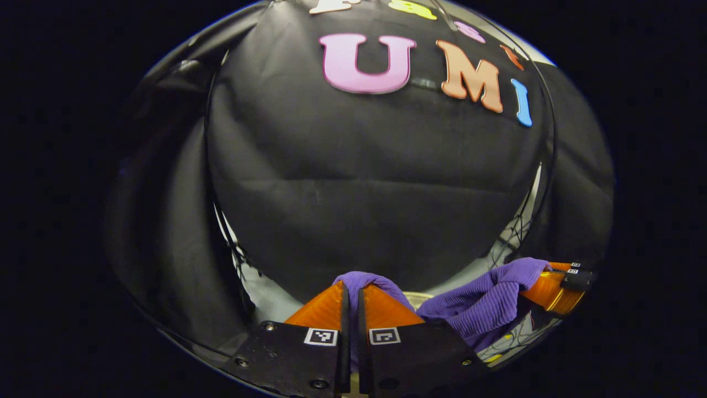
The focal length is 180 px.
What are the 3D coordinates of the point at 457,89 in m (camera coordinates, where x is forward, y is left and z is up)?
(0.369, -0.326, 0.402)

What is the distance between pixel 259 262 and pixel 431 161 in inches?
27.87

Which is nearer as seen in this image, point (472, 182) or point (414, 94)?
point (414, 94)

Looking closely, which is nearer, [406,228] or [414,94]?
[414,94]

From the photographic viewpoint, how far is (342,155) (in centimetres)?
45.2

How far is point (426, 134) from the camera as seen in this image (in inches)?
17.68

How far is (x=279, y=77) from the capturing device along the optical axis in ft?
1.074

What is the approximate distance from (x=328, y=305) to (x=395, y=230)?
1.541ft

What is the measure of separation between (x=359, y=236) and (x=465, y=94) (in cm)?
64.6

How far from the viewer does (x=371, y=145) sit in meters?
0.453

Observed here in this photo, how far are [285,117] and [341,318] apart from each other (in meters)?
0.474

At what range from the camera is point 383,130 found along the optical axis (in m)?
0.441

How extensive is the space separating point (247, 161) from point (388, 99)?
0.432m

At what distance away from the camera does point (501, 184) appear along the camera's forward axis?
489 millimetres

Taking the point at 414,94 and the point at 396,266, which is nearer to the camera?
the point at 414,94

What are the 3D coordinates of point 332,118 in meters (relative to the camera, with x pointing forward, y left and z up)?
(0.406, 0.054, 0.245)

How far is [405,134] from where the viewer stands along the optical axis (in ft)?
1.471

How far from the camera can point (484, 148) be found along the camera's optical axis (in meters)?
0.440

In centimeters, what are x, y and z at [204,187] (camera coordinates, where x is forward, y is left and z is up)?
(36.9, 42.5, 5.0)

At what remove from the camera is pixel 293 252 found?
0.550 m

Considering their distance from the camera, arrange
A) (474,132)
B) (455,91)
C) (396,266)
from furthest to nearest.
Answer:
1. (396,266)
2. (474,132)
3. (455,91)

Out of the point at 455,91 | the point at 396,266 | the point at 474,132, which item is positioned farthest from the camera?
the point at 396,266

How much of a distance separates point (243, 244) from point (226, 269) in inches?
5.25
